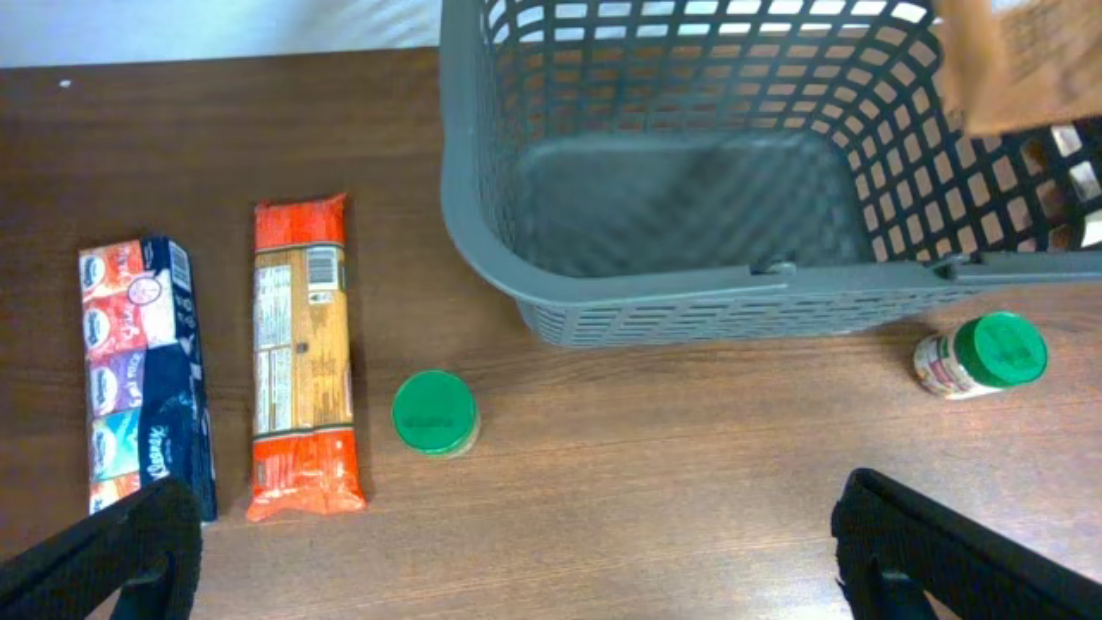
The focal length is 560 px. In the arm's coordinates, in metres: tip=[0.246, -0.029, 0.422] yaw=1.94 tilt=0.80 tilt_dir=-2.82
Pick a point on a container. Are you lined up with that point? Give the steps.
Container: at (438, 422)
Where the gripper would land if lowered straight down: (525, 511)
Offset right in the picture ≈ -0.071 m
Offset up in the picture ≈ 0.065 m
Picture right, in the arm's axes = (cos(yaw), sin(yaw)) = (cos(1.94), sin(1.94)) = (-0.361, 0.933)
Picture up, in the arm's axes = (-sin(yaw), cos(yaw)) = (-0.933, -0.361)
Move = offset right × picture right + offset up × picture up = -0.071 × (-0.361, 0.933) + 0.065 × (-0.933, -0.361) = (-0.035, -0.090) m
Target = tip + move = (0.246, -0.029) + (-0.035, -0.090) = (0.211, -0.119) m
Length of the move = √((-0.035)² + (-0.090)²) = 0.097 m
Lined up (within 0.02 m)? 0.097 ≥ 0.02, so no
